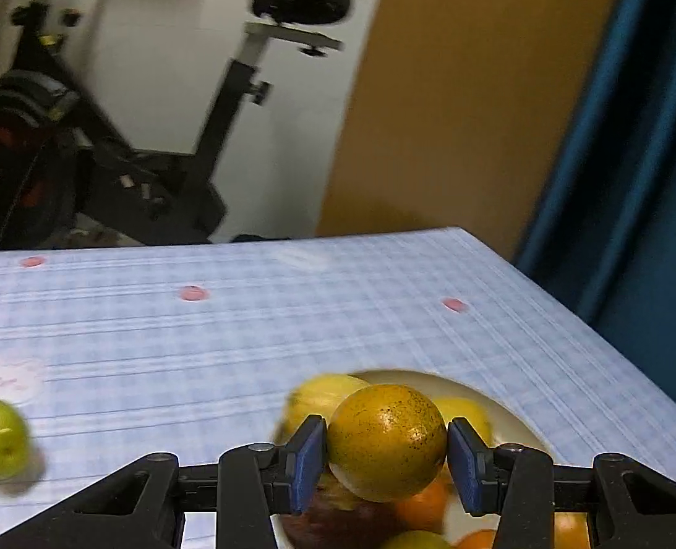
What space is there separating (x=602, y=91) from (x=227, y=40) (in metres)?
0.960

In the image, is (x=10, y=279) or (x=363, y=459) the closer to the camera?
(x=363, y=459)

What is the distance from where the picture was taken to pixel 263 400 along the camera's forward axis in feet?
1.023

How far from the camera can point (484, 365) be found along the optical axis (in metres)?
0.400

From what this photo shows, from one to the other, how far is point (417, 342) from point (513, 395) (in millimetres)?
97

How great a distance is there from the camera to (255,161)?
4.248ft

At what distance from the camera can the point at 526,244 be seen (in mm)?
710

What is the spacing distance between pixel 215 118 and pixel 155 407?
0.805 m

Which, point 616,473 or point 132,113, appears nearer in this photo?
point 616,473

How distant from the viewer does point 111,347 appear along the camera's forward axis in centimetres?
32.1

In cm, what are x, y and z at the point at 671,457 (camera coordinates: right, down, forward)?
(30.9, 16.7, 32.6)

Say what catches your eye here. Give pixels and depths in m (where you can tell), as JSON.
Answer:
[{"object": "exercise bike", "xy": [143, 192]}, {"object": "speckled yellow-orange citrus", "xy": [386, 441], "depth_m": 0.131}, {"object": "tablecloth", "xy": [207, 345], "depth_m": 0.348}, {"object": "cream bowl", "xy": [507, 414], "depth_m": 0.308}]

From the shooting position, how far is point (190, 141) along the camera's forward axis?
1266mm

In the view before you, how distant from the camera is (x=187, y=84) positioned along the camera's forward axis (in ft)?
3.894

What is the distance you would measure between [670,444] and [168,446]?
439 mm

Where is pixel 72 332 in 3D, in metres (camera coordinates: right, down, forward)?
(-0.212, 0.041, 0.324)

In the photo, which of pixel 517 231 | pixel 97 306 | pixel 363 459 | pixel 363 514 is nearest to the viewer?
pixel 363 459

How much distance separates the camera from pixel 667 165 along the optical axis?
500 mm
